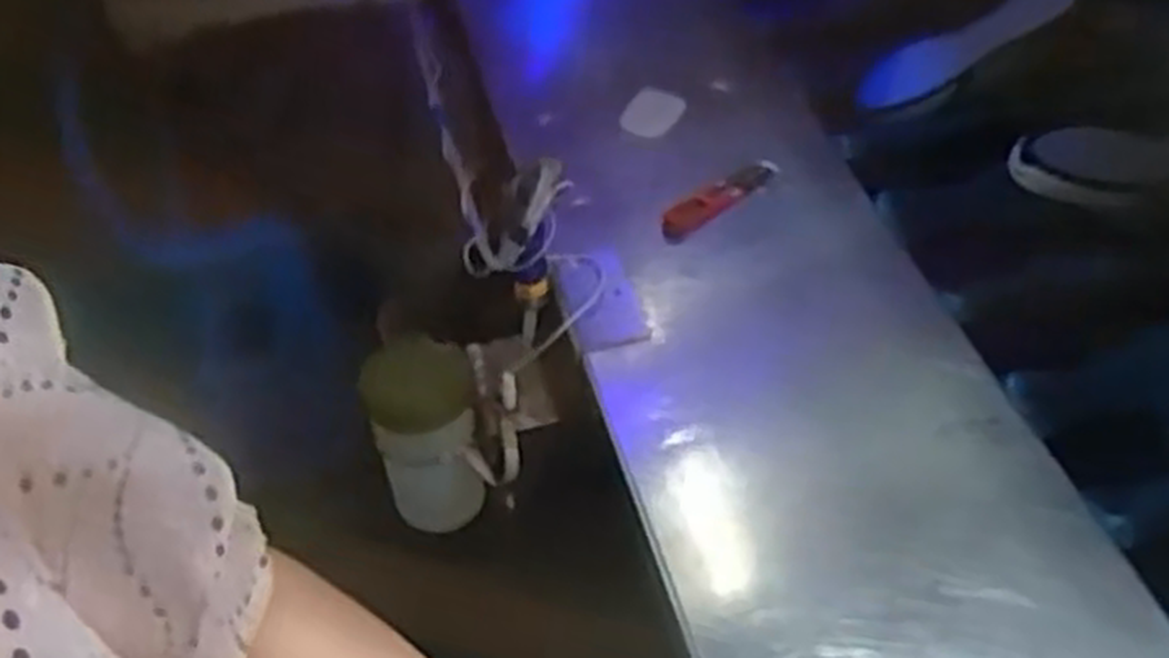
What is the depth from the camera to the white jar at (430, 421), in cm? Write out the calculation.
Edges: (402, 336), (460, 528)
Actual size across the line of sight ≈ 14.2 cm
Size in the image = √((460 - 402)² + (528 - 336)²) = 201 px
Focal length ≈ 1110 px
Distance = focal length · actual size / size in the image = 1110 · 14.2 / 201 = 78.4 cm
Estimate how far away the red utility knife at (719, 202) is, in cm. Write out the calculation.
Edges: (663, 237), (774, 163)
Actual size across the line of sight ≈ 9.6 cm
Size in the image = √((774 - 663)² + (237 - 163)²) = 133 px
Distance = focal length · actual size / size in the image = 1110 · 9.6 / 133 = 80.1 cm
